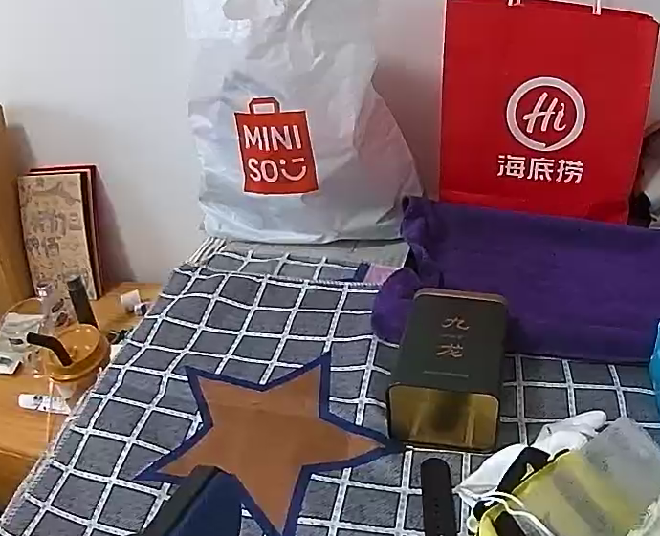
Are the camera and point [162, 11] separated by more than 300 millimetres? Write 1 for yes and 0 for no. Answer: 1
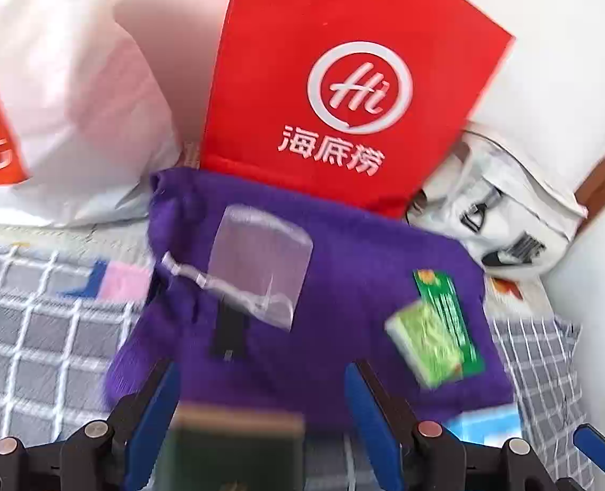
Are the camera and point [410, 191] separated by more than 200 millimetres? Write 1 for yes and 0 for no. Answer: 1
